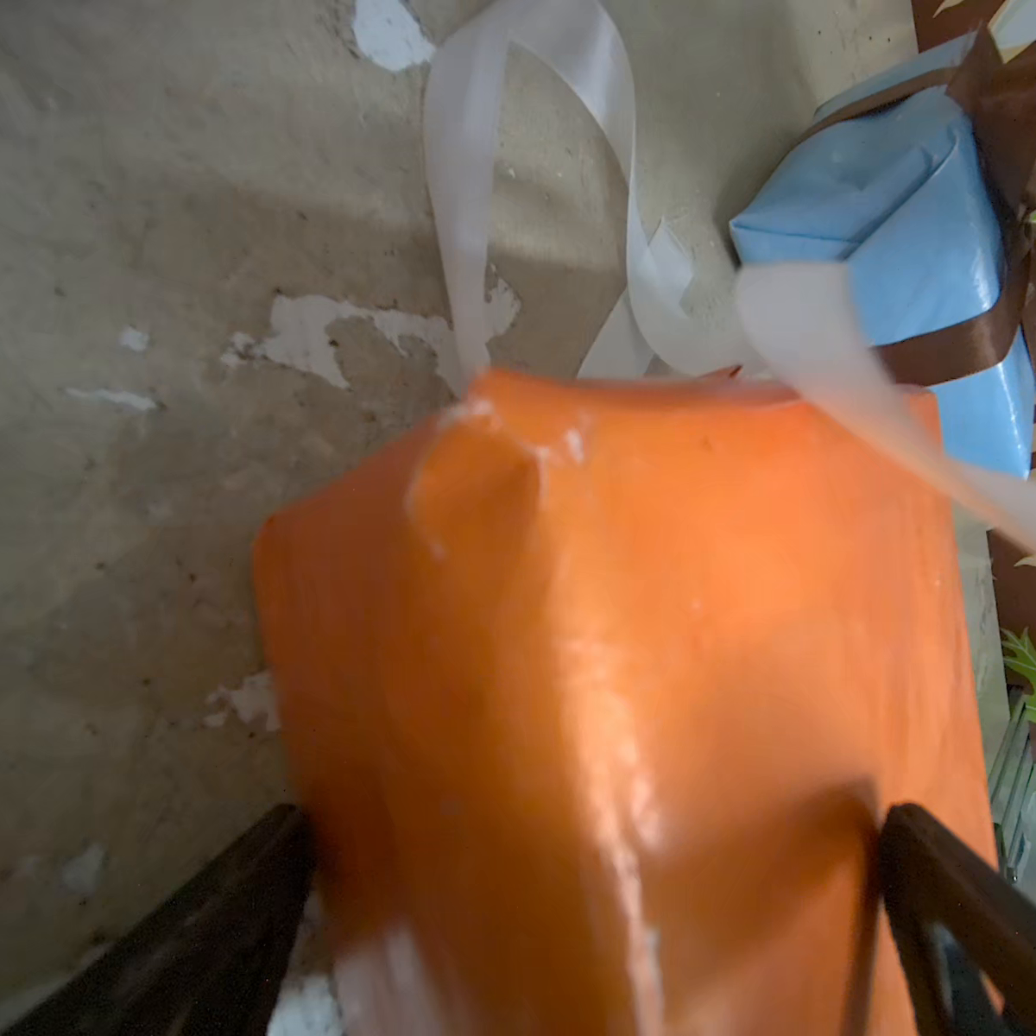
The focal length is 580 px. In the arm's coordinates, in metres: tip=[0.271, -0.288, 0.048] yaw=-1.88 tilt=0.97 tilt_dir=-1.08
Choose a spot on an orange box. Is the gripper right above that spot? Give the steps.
Orange box: pixel (615, 613)
Going straight down, the gripper lands at: (603, 841)
Error right in the picture ≈ -0.032 m, ignoring height (the point only appears right of the landing spot because of the viewpoint)
Error up in the picture ≈ 0.035 m
Picture right, in the arm's axes = (cos(yaw), sin(yaw)) = (cos(-1.88), sin(-1.88)) = (-0.304, -0.953)
Picture up, in the arm's axes = (-sin(yaw), cos(yaw)) = (0.953, -0.304)
Move = error right × picture right + error up × picture up = -0.032 × (-0.304, -0.953) + 0.035 × (0.953, -0.304) = (0.043, 0.020) m
New position = tip + move = (0.271, -0.288) + (0.043, 0.020) = (0.314, -0.268) m
Length of the move = √(0.043² + 0.020²) = 0.047 m
Lined up (within 0.02 m)? 0.047 ≥ 0.02, so no
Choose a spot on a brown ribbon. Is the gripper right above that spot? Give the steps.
Brown ribbon: pixel (1006, 95)
Going straight down, the gripper lands at: (603, 841)
Error right in the picture ≈ 0.131 m
Error up in the picture ≈ 0.184 m
Picture right, in the arm's axes = (cos(yaw), sin(yaw)) = (cos(-1.88), sin(-1.88)) = (-0.304, -0.953)
Picture up, in the arm's axes = (-sin(yaw), cos(yaw)) = (0.953, -0.304)
Move = error right × picture right + error up × picture up = 0.131 × (-0.304, -0.953) + 0.184 × (0.953, -0.304) = (0.136, -0.181) m
New position = tip + move = (0.271, -0.288) + (0.136, -0.181) = (0.407, -0.469) m
Length of the move = √(0.136² + (-0.181)²) = 0.226 m
Lined up (within 0.02 m)? 0.226 ≥ 0.02, so no
